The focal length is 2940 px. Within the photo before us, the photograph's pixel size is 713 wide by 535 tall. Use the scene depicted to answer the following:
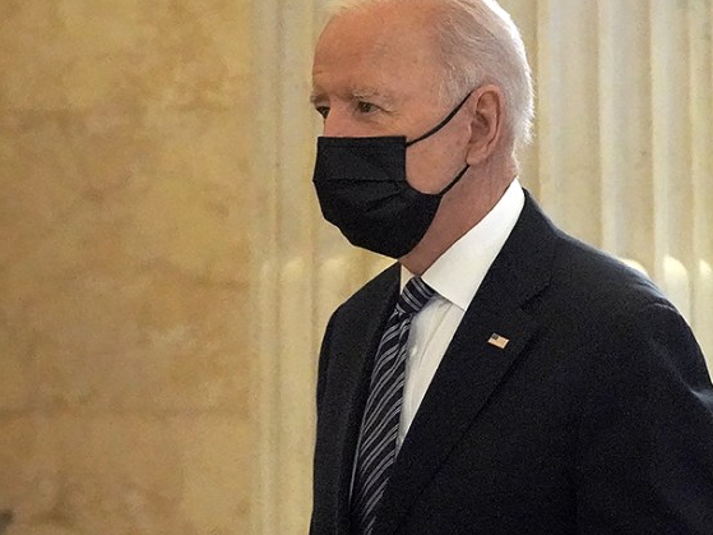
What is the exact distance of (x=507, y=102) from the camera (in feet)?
15.2

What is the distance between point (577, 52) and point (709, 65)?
387 mm

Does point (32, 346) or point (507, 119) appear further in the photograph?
point (32, 346)

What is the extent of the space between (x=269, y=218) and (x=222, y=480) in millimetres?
896

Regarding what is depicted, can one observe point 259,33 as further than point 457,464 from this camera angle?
Yes

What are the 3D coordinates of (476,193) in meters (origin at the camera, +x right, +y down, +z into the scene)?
(0.19, -0.12, 4.66)

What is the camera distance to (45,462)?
9553mm

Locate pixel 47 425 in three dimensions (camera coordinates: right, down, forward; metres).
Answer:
(-1.01, 0.52, 9.55)

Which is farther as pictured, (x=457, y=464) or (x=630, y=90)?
(x=630, y=90)

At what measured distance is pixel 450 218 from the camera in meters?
4.63

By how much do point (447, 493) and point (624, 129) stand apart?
176 inches

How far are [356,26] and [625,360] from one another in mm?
817

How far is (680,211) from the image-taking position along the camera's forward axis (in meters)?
8.52

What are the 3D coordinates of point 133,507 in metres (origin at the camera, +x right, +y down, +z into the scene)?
(-0.72, 0.77, 9.44)

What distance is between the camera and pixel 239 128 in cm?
939

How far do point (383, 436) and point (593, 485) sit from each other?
0.60 meters

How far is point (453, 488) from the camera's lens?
13.7ft

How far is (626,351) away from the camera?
408 centimetres

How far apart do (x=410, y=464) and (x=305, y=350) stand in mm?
4627

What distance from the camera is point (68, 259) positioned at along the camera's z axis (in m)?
9.58

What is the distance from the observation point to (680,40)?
338 inches
